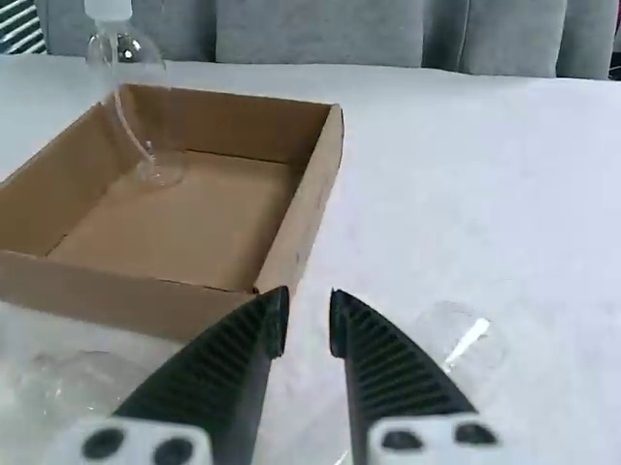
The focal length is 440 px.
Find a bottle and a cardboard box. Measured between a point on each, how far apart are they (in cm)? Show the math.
Bottle: at (123, 57), depth ≈ 25.1 cm
Cardboard box: at (104, 249), depth ≈ 26.7 cm
Gap across the image ≈ 11.2 cm
Depth gap = 26.7 - 25.1 = 1.6 cm
Total distance = √(gap across the image² + depth gap²) = √(11.2² + 1.6²) = 11.3 cm
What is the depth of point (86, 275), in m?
0.20
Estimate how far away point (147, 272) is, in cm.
25.4
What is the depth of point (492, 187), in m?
0.31
